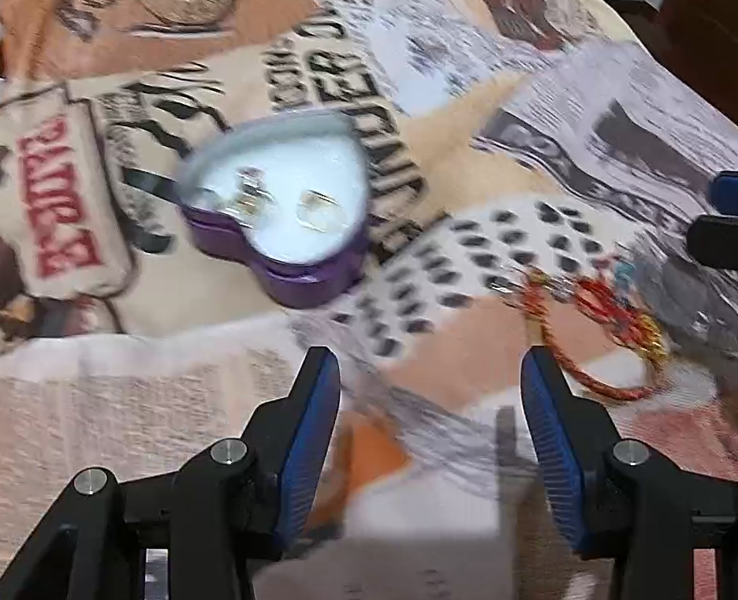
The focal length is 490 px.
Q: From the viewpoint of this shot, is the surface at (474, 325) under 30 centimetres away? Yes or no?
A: yes
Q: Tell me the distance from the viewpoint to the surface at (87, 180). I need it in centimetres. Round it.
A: 24 centimetres
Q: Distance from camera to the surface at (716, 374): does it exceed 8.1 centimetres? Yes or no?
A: yes
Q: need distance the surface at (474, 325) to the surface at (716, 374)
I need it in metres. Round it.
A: 0.10 metres
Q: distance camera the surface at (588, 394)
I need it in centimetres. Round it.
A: 16 centimetres
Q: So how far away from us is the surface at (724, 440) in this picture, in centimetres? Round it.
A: 13 centimetres
